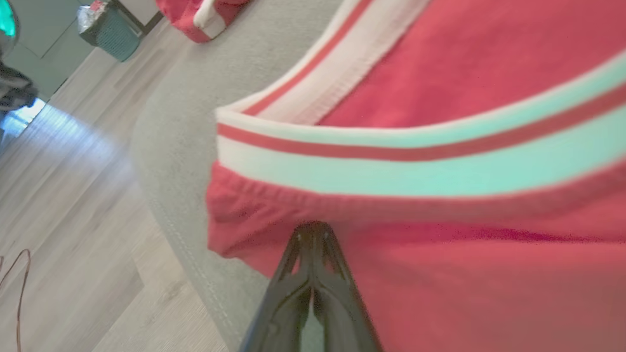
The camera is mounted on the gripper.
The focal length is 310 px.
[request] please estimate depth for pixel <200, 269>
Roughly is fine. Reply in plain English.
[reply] Looks like 19 cm.
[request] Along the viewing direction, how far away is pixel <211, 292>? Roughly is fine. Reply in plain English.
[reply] About 17 cm from the camera.
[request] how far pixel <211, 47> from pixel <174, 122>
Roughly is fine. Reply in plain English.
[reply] I get 9 cm.
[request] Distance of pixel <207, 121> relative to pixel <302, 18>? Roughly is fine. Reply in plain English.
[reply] My estimate is 11 cm.
